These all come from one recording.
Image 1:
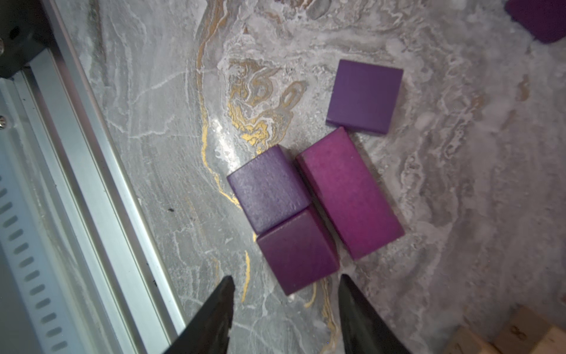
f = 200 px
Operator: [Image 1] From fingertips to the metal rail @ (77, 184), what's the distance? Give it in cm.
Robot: 16.8
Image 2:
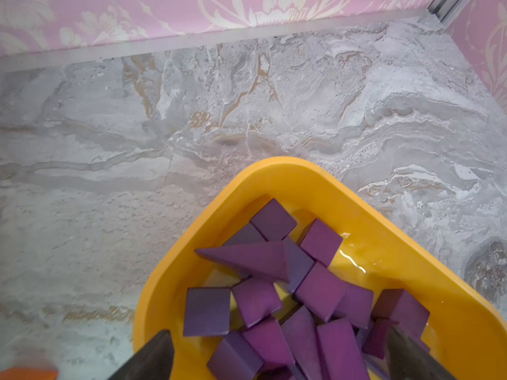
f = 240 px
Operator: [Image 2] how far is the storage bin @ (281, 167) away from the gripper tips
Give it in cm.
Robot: 11.1
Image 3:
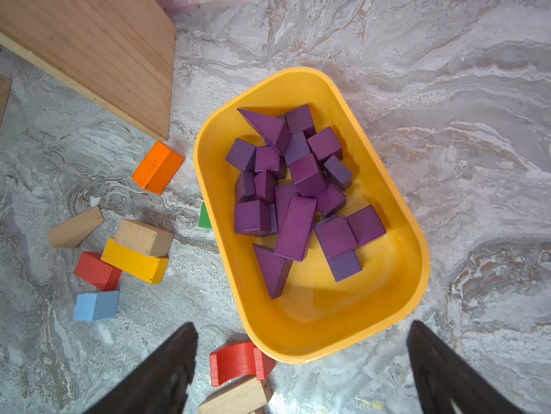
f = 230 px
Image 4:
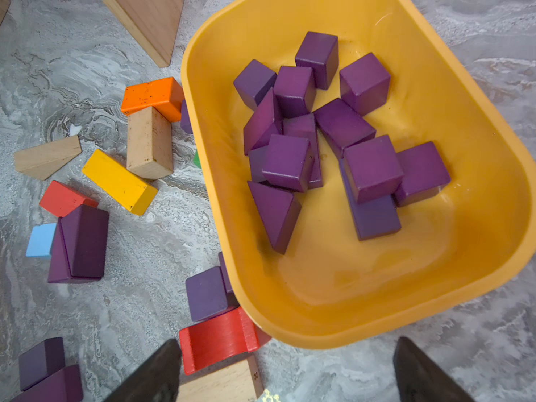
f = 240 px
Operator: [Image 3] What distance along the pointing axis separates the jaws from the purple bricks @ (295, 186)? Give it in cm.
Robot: 15.9
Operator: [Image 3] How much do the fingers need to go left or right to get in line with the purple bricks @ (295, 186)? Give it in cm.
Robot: 0.5 left
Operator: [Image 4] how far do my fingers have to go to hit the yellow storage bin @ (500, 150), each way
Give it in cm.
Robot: 11.1 right, then 5.8 up, then 6.5 forward
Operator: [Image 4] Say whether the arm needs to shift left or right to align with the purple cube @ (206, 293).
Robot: left
